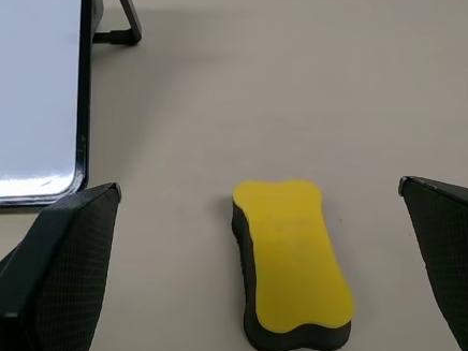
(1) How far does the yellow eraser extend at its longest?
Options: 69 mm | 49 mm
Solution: 69 mm
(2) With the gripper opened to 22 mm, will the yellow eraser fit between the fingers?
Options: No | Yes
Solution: No
